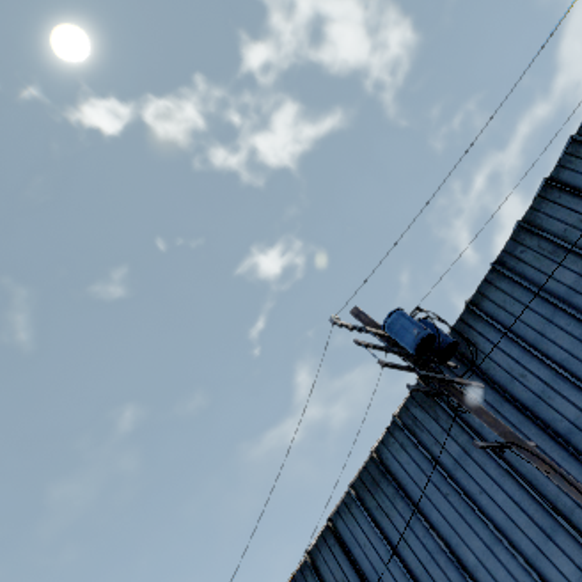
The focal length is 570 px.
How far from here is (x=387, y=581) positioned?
1598 cm

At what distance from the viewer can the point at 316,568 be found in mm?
18482

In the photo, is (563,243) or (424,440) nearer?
(563,243)

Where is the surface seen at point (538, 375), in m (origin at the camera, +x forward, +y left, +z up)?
(14.15, -6.64, -2.24)

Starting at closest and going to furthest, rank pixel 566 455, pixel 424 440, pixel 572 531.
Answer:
1. pixel 572 531
2. pixel 566 455
3. pixel 424 440

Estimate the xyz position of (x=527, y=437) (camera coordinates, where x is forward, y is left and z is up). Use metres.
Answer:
(13.82, -6.22, -3.82)

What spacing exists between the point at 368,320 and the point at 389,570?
9.55 m

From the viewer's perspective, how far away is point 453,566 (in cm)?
1437

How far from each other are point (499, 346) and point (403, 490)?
5251 millimetres

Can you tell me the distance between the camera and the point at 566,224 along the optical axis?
14950 mm

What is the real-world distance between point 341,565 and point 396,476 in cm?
347

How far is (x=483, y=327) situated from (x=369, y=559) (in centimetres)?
788

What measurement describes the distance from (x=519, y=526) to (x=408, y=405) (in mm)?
5211

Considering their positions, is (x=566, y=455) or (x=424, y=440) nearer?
(x=566, y=455)

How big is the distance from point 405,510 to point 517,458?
4.07 meters

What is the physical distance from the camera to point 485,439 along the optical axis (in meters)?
14.9

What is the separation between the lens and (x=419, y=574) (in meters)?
15.2

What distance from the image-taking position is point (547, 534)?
12571mm

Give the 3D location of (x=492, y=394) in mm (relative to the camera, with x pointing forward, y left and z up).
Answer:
(15127, -5723, -2922)

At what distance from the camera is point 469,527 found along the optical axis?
47.1 feet

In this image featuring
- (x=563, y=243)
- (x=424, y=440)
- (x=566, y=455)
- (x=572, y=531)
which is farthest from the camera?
(x=424, y=440)

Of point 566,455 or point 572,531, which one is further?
point 566,455

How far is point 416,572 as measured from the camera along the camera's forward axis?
50.1 feet
